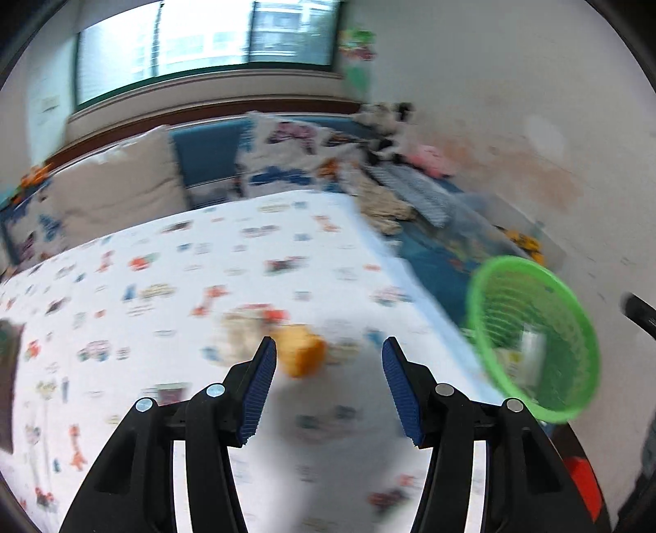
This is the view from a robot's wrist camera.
Is the spot at pixel 124,320 more in the foreground than the spot at pixel 261,210?
A) Yes
B) No
-> A)
Need depth of the spot at pixel 415,119 from the camera.
A) 2110 millimeters
B) 984 millimeters
-> B)
Does the spot at pixel 320,304 fall at a range of less than 500 millimeters from the camera?
A) No
B) Yes
-> B)
closer one? the spot at pixel 481,337 / the spot at pixel 176,187
A) the spot at pixel 481,337
B) the spot at pixel 176,187
-> A)
So how far away from us is the spot at pixel 184,292 in this picture?
A) 269 millimeters
B) 62 millimeters
C) 165 millimeters
D) 102 millimeters
-> A)
For the log: distance between the spot at pixel 261,210 and the spot at pixel 320,304?
A) 222 millimeters
B) 114 millimeters
-> A)
